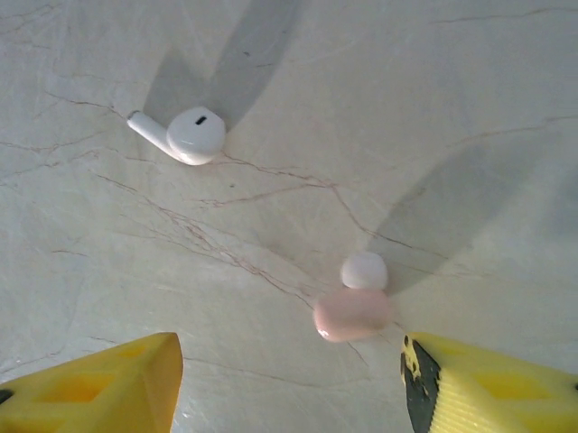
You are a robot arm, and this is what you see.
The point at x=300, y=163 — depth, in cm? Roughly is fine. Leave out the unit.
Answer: 10
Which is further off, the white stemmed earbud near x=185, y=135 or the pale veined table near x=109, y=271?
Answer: pale veined table
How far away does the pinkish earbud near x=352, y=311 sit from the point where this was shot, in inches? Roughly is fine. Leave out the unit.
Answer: 4
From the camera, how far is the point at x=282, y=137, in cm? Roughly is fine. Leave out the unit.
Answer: 10
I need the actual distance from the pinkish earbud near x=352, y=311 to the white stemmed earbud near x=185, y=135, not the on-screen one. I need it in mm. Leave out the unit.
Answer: 71
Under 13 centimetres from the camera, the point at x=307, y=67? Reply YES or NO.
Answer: YES
